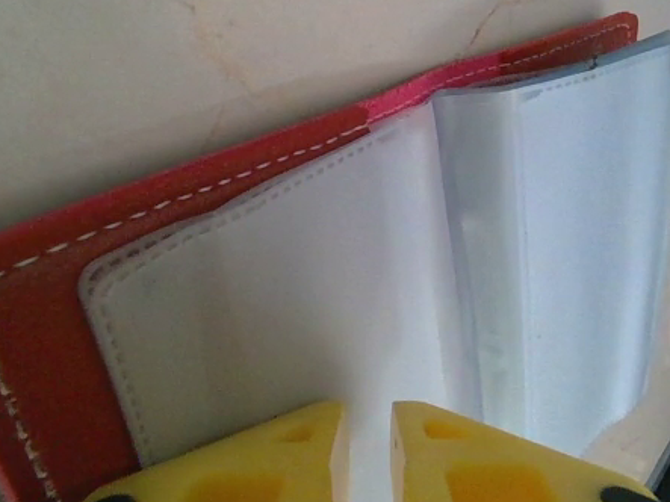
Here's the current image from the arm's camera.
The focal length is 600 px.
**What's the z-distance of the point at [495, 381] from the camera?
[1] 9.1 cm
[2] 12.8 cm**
[2]

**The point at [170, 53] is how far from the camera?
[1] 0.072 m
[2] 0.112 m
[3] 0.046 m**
[1]

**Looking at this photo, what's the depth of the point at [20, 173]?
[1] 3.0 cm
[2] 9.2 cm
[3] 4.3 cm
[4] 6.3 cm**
[4]

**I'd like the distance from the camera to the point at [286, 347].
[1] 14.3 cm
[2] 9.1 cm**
[2]

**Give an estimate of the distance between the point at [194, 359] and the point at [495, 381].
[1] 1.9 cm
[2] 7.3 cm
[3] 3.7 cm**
[2]

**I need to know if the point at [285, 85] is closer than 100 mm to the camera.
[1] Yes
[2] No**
[1]

